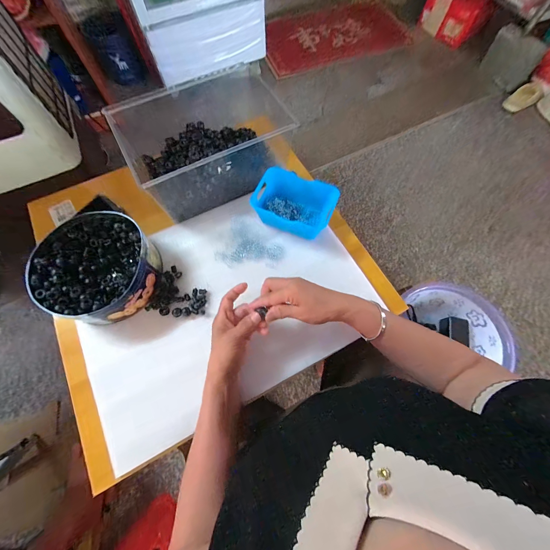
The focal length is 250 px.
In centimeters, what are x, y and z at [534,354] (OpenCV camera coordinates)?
(99.3, 30.3, 95.6)

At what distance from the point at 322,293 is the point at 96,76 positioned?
60.28 inches

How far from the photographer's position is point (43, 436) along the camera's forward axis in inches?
33.93

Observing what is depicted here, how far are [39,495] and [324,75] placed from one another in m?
2.161

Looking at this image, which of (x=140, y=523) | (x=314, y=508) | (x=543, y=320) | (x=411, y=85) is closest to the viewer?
(x=314, y=508)

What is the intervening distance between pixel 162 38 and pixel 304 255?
1.425 metres

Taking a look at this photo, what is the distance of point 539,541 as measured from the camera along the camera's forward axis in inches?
5.36

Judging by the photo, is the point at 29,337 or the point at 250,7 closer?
the point at 29,337

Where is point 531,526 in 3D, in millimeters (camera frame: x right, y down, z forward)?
(145, 142, 142)

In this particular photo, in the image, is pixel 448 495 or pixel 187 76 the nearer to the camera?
pixel 448 495

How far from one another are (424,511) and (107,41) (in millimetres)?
1726

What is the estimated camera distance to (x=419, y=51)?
1540 millimetres

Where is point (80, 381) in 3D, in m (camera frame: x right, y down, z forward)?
(-0.346, 0.189, 0.445)

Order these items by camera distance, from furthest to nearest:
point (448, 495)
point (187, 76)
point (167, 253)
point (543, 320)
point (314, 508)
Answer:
point (187, 76) > point (543, 320) > point (167, 253) > point (314, 508) > point (448, 495)

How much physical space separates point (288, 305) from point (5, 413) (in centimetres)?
121.4

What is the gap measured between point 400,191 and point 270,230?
0.888 metres

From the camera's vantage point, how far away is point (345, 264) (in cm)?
49.8

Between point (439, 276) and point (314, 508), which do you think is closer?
point (314, 508)

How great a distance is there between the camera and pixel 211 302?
46.9 cm

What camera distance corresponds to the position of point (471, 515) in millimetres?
156

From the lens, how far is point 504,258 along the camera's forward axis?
1044 millimetres

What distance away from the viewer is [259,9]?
4.121ft

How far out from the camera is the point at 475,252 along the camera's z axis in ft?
3.533
